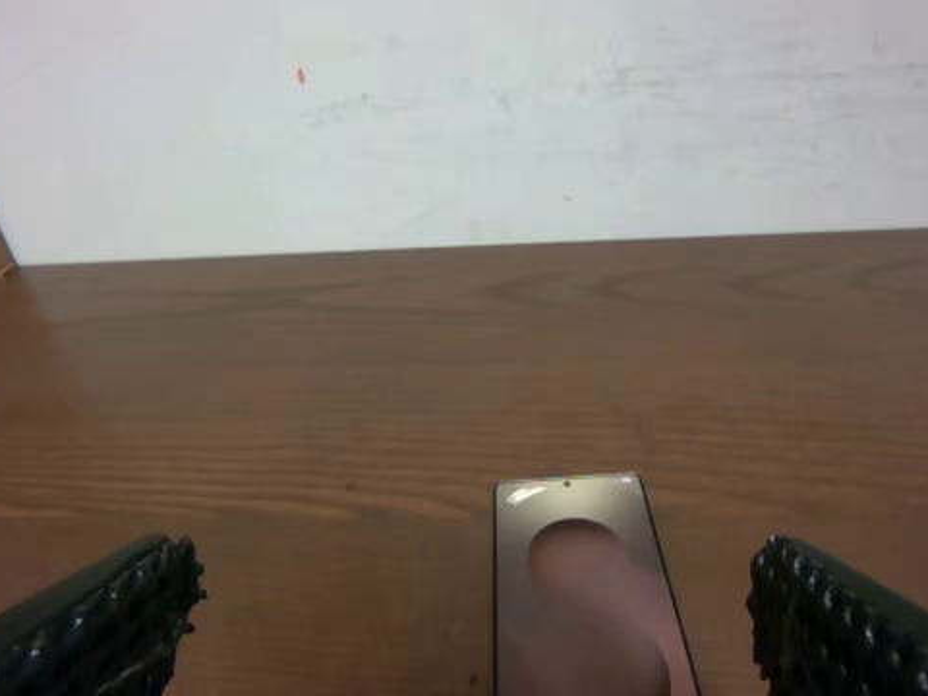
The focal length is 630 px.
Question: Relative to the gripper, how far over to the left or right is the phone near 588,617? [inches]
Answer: 1.9 in to the right

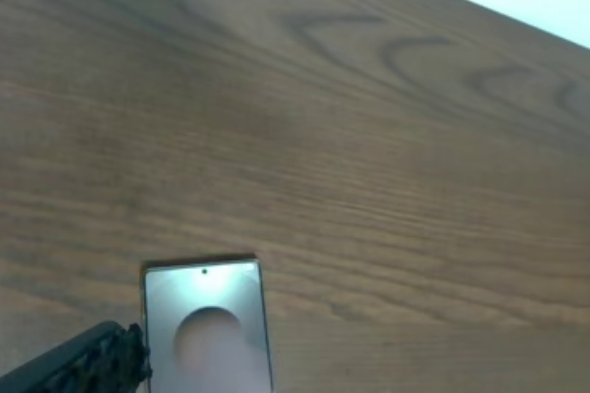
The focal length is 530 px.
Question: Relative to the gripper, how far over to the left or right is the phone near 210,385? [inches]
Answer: 4.1 in to the left

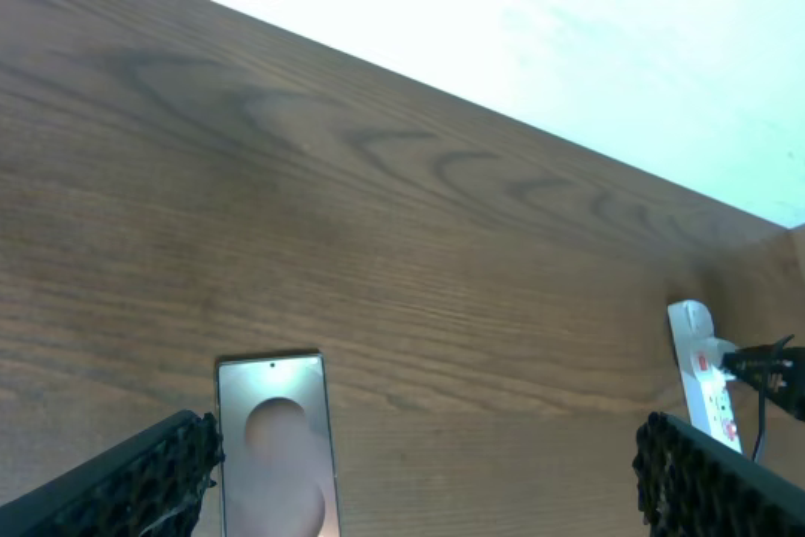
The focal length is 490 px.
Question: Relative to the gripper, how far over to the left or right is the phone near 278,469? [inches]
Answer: 4.1 in to the left

